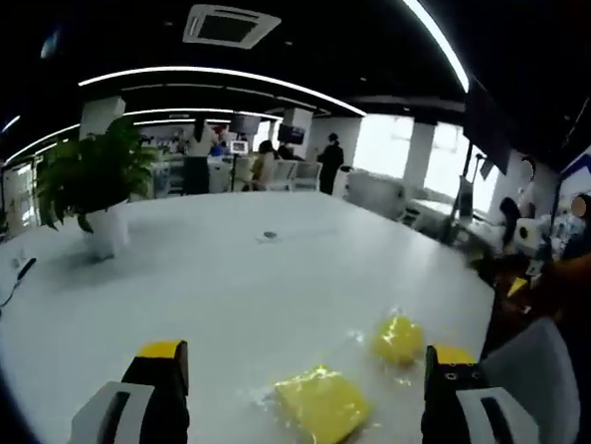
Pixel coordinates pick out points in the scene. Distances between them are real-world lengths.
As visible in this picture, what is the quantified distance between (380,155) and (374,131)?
71.8 centimetres

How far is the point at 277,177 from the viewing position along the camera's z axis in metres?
2.75

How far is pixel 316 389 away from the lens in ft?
0.51

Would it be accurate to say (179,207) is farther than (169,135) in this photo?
No

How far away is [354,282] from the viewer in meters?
0.43

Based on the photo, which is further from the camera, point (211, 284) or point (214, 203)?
point (214, 203)

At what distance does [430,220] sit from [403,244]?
163.6 cm

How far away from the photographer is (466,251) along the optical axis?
74.7 centimetres

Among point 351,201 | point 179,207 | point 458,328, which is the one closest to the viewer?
point 458,328

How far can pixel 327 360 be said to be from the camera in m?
0.23

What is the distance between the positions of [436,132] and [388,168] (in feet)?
5.21

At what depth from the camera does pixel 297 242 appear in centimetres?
58.8

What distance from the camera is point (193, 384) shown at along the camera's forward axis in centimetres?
16.7

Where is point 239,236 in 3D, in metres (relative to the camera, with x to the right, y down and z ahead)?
(-0.157, 0.038, 0.574)

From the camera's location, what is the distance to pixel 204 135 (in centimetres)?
238.8

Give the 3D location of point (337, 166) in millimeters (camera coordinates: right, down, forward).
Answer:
(745, -1002, 3659)

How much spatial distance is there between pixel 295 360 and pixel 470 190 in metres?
1.22

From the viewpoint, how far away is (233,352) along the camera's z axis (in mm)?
227

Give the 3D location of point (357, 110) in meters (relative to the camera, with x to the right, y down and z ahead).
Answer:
(1.583, -3.025, 4.880)

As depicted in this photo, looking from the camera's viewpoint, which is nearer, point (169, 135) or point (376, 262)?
point (376, 262)

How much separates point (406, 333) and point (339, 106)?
6.26m

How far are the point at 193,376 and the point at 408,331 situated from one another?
29.1 cm

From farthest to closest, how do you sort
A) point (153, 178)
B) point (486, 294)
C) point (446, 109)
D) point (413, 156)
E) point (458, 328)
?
point (413, 156)
point (446, 109)
point (153, 178)
point (486, 294)
point (458, 328)
